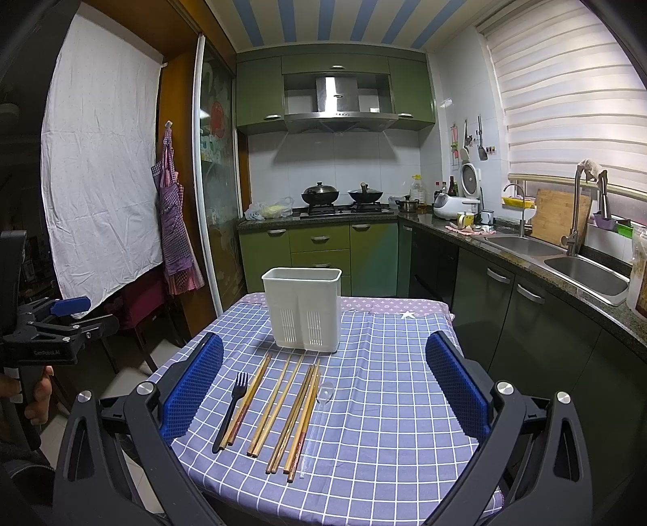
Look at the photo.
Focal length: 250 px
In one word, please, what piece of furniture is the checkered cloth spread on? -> Table
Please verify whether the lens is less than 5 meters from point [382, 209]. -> yes
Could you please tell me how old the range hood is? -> Can't tell from the photo.
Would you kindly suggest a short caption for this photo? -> Chopsticks laid out in a green kitchen
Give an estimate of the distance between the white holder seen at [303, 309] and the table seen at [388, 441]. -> roughly 0.28 meters
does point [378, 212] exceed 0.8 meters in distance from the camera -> yes
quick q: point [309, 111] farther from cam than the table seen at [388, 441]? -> yes
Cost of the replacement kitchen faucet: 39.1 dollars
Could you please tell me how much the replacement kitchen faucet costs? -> The replacement kitchen faucet costs 39.1 dollars.
